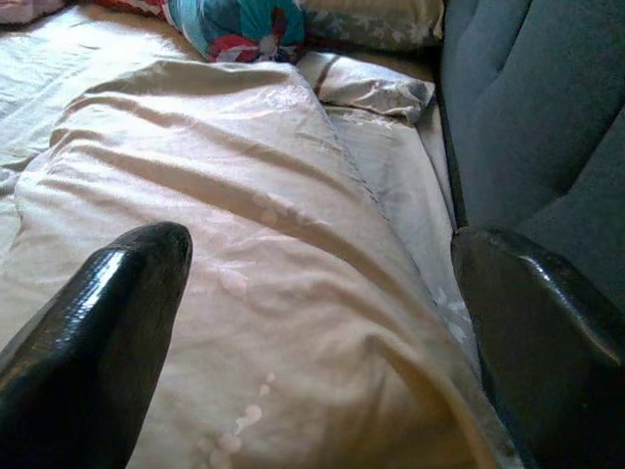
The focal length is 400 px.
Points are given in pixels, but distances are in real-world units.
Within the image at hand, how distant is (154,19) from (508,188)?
1.07m

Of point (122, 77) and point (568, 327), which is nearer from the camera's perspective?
point (568, 327)

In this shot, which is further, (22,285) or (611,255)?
(22,285)

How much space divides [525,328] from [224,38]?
0.81 metres

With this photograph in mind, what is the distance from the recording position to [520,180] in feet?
1.17

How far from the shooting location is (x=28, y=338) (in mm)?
56

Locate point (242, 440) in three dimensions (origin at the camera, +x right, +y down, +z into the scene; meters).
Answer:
(-0.039, 0.119, 0.219)

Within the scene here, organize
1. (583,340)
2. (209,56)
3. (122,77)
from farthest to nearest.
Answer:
(209,56)
(122,77)
(583,340)

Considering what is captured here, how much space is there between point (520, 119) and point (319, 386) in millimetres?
317

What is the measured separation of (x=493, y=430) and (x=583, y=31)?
29.3cm

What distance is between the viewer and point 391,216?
53.8cm

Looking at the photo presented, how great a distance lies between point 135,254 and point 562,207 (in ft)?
0.99

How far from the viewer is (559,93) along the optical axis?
0.32m

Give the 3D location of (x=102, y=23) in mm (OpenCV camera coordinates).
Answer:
(-558, -544, 1038)

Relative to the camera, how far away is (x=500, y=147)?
41.8 centimetres

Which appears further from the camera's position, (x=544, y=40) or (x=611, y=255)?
(x=544, y=40)

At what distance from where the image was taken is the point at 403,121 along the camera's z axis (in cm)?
72.5

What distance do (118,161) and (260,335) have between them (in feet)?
0.92

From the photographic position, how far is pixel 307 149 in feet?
1.40

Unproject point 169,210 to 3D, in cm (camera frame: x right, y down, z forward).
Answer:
(-12.9, -1.6, 35.5)

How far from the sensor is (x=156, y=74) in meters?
0.58

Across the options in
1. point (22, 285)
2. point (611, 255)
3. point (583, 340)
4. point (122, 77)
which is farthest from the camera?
point (122, 77)

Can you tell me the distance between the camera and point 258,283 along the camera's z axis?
28.9cm
